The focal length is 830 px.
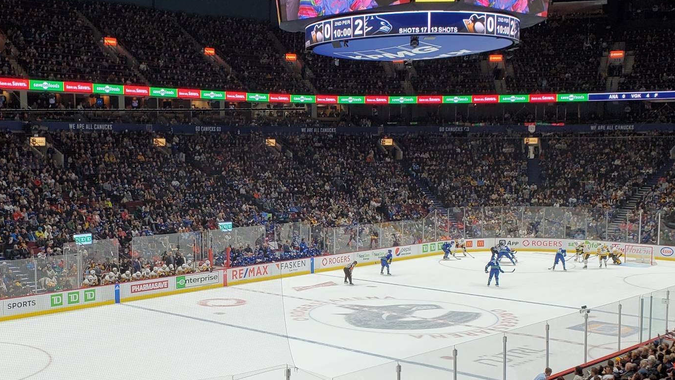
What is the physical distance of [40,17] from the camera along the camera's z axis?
125 feet

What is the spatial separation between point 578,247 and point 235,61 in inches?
801

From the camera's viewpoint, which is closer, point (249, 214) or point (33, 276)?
point (33, 276)

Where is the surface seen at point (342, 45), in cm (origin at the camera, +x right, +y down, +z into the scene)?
(12, -376, 2186)

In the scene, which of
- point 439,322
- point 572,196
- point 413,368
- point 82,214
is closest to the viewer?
point 413,368

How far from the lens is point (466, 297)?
27980mm

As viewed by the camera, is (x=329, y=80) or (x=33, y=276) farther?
(x=329, y=80)

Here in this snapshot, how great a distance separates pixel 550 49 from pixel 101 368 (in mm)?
40312

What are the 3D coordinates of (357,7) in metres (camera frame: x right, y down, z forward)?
(0.46, -4.41, 20.26)

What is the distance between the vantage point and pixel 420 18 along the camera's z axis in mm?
20370

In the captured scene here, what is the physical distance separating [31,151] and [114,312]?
1131 cm

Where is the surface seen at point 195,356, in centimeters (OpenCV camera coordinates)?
(-339, 397, 1953)

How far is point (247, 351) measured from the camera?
2012 cm

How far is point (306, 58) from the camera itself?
49.6 metres

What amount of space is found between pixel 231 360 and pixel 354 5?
896 centimetres

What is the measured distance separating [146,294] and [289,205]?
42.7 feet

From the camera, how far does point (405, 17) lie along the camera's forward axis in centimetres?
2044

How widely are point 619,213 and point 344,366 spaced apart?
2690 cm

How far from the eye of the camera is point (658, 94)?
44979 mm

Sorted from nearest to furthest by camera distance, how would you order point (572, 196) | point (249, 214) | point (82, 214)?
point (82, 214) → point (249, 214) → point (572, 196)

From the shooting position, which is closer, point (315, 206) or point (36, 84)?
point (36, 84)

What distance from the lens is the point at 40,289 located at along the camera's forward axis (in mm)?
24309

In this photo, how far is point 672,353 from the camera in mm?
13237
